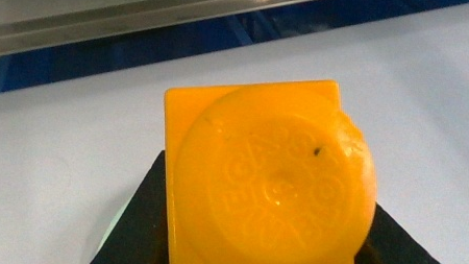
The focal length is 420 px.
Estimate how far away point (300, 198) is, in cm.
6.1
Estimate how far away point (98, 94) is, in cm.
45.2
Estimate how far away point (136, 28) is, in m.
0.400
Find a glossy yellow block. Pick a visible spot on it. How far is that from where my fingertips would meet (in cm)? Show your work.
Where the fingertips would meet: pixel (238, 168), depth ≈ 10.0 cm
Glossy yellow block: pixel (268, 194), depth ≈ 6.2 cm
Forward = object depth - fingertip depth = 6.2 - 10.0 = -3.8 cm
Right of the fingertips ≈ 0.1 cm
Down from the fingertips ≈ -0.5 cm
Straight-line distance = √(forward² + right² + down²) = √((-3.8)² + 0.1² + (-0.5)²) = 3.8 cm
